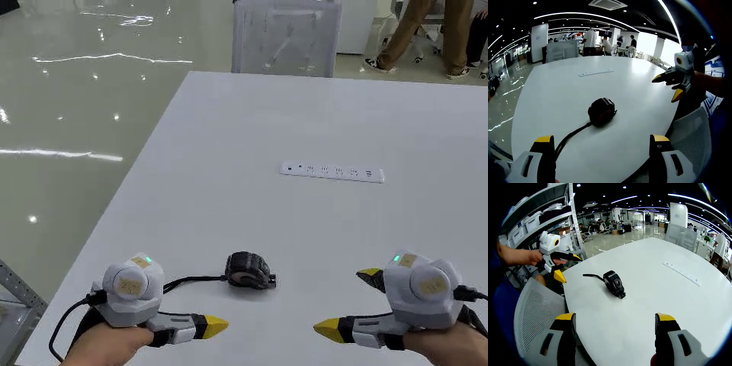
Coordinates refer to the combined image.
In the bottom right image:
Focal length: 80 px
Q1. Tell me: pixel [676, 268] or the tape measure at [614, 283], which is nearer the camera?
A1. The tape measure at [614, 283].

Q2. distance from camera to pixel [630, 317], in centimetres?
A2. About 24.3 cm.

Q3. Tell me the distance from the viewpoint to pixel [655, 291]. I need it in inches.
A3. About 12.0 in.

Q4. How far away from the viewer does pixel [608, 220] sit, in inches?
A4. About 190.0 in.

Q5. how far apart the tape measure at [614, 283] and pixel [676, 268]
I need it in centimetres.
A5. About 41.4 cm.

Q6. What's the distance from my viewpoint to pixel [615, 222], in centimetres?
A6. About 463.9 cm.

